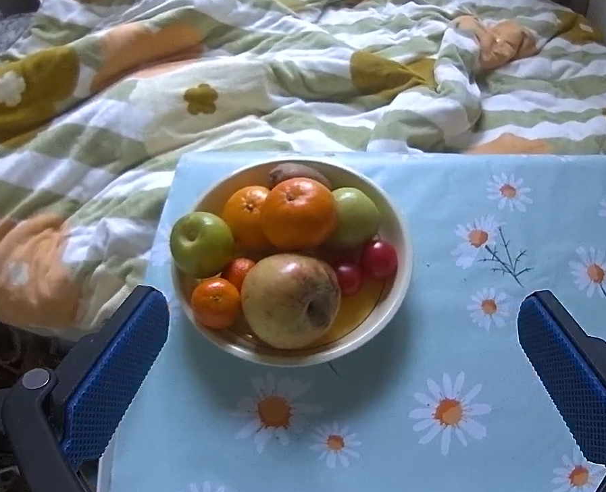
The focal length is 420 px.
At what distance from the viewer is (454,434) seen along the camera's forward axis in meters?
0.284

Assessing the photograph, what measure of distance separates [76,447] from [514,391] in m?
0.323

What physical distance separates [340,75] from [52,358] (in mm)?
851

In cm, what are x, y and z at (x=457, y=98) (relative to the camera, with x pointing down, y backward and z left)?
(-25.2, -65.4, -26.7)

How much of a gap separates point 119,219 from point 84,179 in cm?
15.3

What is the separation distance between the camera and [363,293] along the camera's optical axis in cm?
34.3

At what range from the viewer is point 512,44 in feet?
2.718

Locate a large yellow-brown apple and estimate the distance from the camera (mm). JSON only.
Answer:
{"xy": [291, 310], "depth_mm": 276}

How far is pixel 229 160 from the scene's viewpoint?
1.474 feet

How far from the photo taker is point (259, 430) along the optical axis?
0.976 ft

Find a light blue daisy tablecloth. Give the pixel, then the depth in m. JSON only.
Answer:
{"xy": [551, 246], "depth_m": 0.364}

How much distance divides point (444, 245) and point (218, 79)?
0.568 metres

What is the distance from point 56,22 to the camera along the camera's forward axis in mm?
800

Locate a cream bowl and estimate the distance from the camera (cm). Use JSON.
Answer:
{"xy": [394, 293], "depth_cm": 32.2}

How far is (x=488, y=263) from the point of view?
0.362 m

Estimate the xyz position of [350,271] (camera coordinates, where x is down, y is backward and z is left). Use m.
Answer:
(0.021, -0.332, -0.037)

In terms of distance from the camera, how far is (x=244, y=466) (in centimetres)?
28.2

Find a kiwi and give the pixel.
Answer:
(301,171)

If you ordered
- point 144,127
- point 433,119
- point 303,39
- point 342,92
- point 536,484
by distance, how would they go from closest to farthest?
1. point 536,484
2. point 433,119
3. point 144,127
4. point 342,92
5. point 303,39

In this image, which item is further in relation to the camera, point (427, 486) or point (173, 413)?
point (173, 413)

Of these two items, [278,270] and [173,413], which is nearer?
[278,270]
